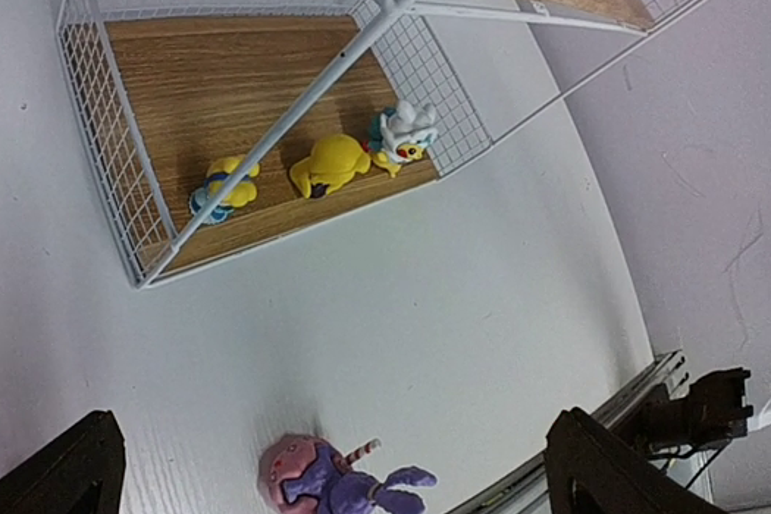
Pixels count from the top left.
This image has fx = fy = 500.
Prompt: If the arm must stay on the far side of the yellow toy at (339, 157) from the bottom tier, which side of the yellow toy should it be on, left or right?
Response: right

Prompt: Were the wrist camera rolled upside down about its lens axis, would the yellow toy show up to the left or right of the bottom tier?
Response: left

